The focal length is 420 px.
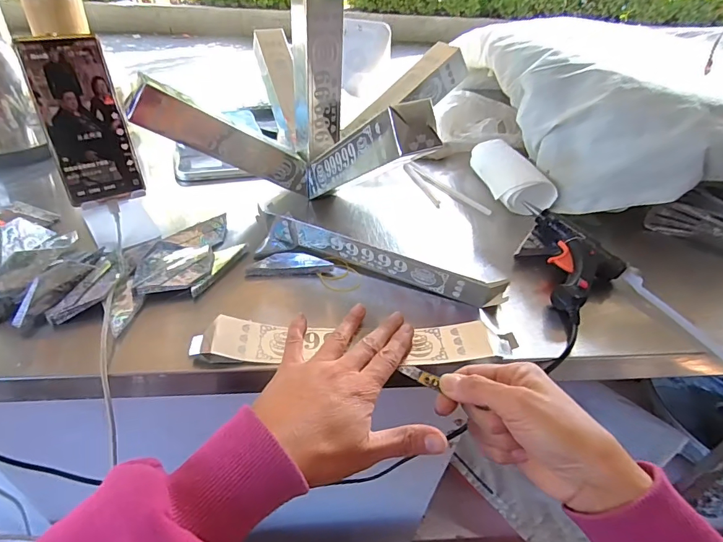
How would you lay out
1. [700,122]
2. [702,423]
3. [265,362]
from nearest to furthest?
[265,362] < [700,122] < [702,423]

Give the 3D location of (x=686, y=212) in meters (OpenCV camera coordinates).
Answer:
(0.376, -0.068, 0.527)

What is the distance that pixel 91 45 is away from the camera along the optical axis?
0.380 m

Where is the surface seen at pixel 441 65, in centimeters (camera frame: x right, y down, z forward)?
(9.4, -25.1, 52.4)

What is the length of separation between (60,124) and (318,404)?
14.19 inches

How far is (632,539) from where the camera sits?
0.826 ft

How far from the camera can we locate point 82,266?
1.191 feet

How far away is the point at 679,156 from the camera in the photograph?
0.490m

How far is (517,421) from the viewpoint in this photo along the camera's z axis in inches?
11.09

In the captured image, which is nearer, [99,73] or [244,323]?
[244,323]

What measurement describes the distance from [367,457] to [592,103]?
1.608 ft

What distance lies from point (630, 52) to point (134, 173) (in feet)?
2.726

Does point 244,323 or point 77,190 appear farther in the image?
point 77,190

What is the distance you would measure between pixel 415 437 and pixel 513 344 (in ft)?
0.424

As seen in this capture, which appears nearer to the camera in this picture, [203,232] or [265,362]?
[265,362]

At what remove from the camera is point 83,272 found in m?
0.364

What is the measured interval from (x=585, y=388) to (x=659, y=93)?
73.5 cm

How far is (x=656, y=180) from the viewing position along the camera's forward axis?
505 mm

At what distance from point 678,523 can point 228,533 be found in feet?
0.798

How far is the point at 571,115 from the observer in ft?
1.773

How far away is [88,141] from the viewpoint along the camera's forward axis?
395 millimetres

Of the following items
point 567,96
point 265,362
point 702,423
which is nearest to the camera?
point 265,362

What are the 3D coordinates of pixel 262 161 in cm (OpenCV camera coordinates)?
(-13.4, -14.5, 55.0)
